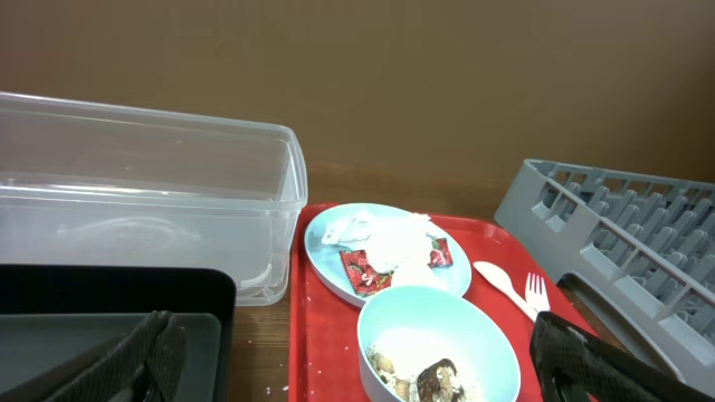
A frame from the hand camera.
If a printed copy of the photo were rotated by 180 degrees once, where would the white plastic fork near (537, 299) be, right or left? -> left
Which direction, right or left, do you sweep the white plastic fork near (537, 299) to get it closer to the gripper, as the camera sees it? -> left
